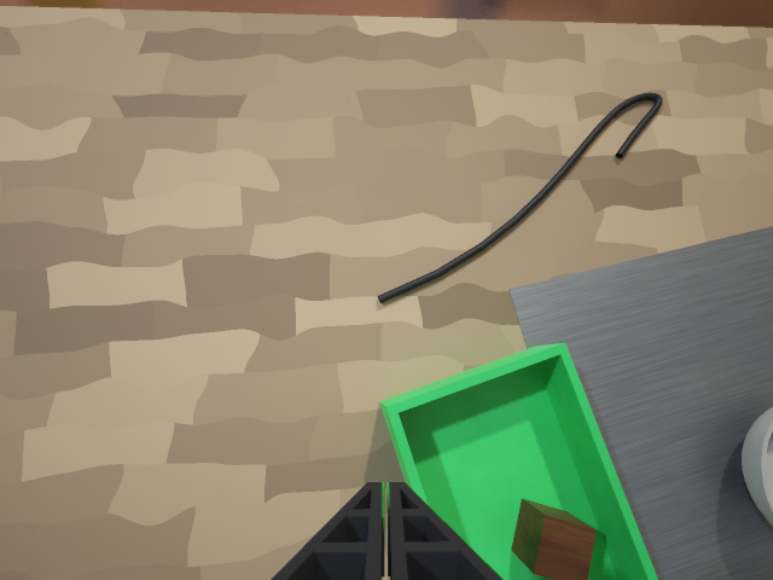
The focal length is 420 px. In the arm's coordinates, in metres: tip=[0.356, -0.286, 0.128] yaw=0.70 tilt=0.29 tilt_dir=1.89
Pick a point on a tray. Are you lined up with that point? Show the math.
Tray: pixel (515, 459)
Where the gripper would land: (360, 434)
Offset right in the picture ≈ 0.102 m
Offset up in the picture ≈ -0.018 m
Picture right, in the arm's axes = (cos(yaw), sin(yaw)) = (cos(0.70), sin(0.70)) = (0.765, 0.644)
Picture up, in the arm's axes = (-sin(yaw), cos(yaw)) = (-0.644, 0.765)
Move = offset right * picture right + offset up * picture up = 0.102 * (0.765, 0.644) + (-0.018) * (-0.644, 0.765) = (0.090, 0.052) m
Goal = tip + move = (0.356, -0.286) + (0.090, 0.052) = (0.446, -0.234) m
Distance to move = sqrt(0.090^2 + 0.052^2) = 0.104 m
Lined up (within 0.02 m)? 0.104 >= 0.02, so no
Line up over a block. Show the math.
Block: pixel (553, 541)
Where the gripper would land: (360, 434)
Offset right in the picture ≈ 0.109 m
Offset up in the picture ≈ -0.057 m
Picture right, in the arm's axes = (cos(yaw), sin(yaw)) = (cos(0.70), sin(0.70)) = (0.765, 0.644)
Picture up, in the arm's axes = (-sin(yaw), cos(yaw)) = (-0.644, 0.765)
Move = offset right * picture right + offset up * picture up = 0.109 * (0.765, 0.644) + (-0.057) * (-0.644, 0.765) = (0.120, 0.027) m
Goal = tip + move = (0.356, -0.286) + (0.120, 0.027) = (0.476, -0.259) m
Distance to move = sqrt(0.120^2 + 0.027^2) = 0.123 m
Lined up already (within 0.02 m)? 0.123 >= 0.02, so no
